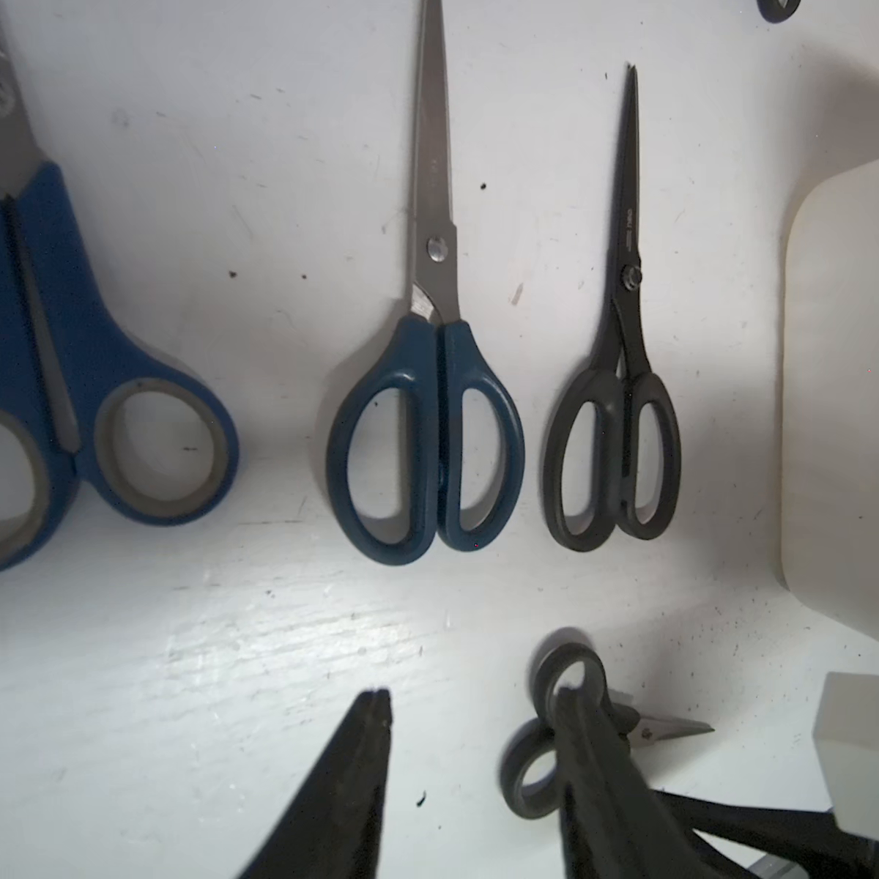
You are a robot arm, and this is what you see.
the scissors at pixel <42, 371> offset above or below gripper aim (wrist camera) = Up 50 millimeters.
lateral correction for the scissors at pixel <42, 371> = Left.
